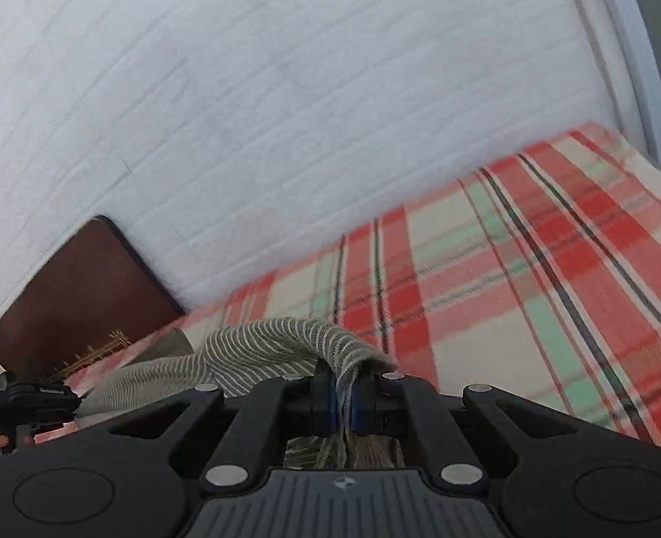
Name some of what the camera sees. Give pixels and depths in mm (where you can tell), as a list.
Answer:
- headboard [83, 291]: 705 mm
- wall [281, 76]: 482 mm
- garment [271, 350]
- plaid blanket [576, 280]: 261 mm

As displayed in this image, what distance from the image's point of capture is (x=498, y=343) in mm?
271

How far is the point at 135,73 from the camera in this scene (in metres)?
0.49

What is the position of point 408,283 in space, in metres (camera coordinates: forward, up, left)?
(0.382, -0.014, -0.074)

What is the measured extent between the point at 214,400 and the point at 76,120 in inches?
25.67

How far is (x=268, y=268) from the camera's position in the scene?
0.65 meters

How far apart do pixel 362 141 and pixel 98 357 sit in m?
0.75

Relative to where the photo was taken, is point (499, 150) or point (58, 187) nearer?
point (499, 150)

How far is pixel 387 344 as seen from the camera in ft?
1.11

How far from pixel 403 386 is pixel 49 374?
117.0cm

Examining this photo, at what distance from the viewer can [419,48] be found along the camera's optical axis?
0.44 m

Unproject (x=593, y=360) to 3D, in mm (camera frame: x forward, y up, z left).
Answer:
(208, -58, -164)

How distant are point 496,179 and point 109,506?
459 mm

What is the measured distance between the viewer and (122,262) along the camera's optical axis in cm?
65.3

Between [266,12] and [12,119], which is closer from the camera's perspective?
[266,12]

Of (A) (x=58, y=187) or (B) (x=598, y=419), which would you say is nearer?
(B) (x=598, y=419)

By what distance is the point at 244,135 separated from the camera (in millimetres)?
532

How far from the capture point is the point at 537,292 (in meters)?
0.28
